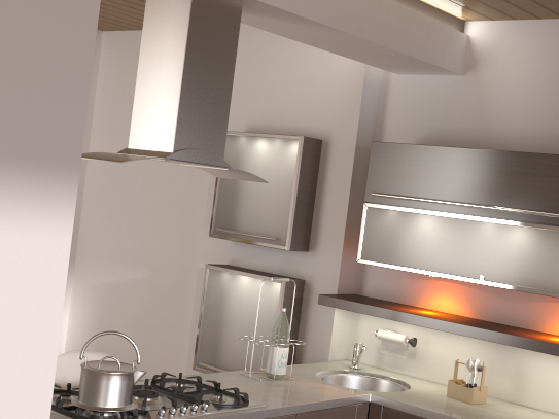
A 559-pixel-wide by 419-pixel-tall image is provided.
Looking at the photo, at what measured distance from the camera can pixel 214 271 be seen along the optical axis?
5.09 meters

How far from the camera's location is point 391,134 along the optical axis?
15.5 feet

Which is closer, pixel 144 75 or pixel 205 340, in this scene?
pixel 144 75

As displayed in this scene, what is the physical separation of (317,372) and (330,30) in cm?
165

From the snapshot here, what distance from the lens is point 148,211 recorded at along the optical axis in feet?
19.6

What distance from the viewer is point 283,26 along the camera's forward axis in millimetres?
3817

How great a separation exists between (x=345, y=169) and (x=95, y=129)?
2.36 m

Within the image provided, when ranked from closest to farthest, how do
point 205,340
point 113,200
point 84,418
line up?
1. point 84,418
2. point 205,340
3. point 113,200

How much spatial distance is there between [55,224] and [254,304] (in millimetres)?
2157

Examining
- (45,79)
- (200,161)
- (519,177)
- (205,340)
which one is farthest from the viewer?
(205,340)

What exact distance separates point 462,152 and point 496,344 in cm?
93

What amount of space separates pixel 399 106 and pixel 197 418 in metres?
2.13

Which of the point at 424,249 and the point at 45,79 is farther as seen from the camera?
the point at 424,249

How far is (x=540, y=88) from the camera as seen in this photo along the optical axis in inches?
164

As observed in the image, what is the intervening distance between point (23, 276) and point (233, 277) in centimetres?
228

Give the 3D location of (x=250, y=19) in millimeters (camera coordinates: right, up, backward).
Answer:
(-116, 779, -3758)

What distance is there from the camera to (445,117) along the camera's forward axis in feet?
14.8

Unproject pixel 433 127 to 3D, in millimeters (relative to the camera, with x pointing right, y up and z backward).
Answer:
(779, 415, -4560)

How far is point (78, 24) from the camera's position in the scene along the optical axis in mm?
2827

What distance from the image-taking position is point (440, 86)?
4552mm

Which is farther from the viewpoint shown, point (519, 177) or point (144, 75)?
point (519, 177)

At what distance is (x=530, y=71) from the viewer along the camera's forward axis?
13.8 feet

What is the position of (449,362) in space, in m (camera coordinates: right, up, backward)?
(0.83, -0.75, -4.40)
